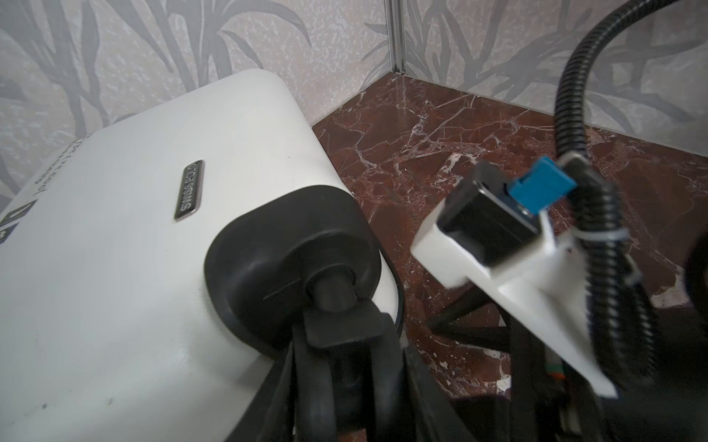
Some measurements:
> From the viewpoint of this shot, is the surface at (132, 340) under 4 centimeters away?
No
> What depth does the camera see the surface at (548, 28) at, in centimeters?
Approx. 44 centimeters
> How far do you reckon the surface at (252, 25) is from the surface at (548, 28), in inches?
Approx. 21 inches
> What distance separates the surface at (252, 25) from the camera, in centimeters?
Approx. 47 centimeters
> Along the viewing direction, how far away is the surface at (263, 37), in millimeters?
Approx. 494 millimeters
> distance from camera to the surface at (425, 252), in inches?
Approx. 4 inches
